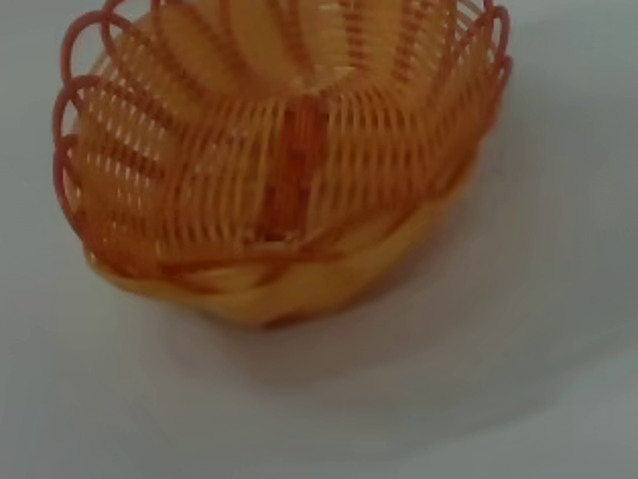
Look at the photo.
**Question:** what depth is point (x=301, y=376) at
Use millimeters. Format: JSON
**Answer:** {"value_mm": 333}

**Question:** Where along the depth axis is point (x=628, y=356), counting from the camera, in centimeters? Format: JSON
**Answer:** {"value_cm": 32.7}

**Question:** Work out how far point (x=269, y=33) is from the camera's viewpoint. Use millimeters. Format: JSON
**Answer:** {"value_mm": 410}

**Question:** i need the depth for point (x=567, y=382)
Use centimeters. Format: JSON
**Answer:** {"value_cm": 32.1}

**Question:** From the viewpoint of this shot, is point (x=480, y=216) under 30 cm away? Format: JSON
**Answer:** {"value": false}

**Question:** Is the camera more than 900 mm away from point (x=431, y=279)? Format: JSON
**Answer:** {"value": false}

